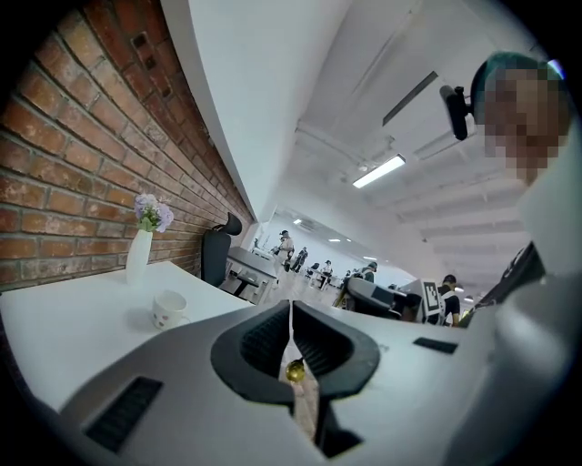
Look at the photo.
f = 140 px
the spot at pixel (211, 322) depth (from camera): 0.07 metres.
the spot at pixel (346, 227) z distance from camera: 3.62 metres.
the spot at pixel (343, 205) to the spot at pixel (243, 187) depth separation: 2.46 metres.
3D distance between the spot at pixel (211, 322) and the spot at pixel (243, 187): 1.18 metres.
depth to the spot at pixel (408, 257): 3.74 metres.
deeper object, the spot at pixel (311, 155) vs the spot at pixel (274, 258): The spot at pixel (274, 258).
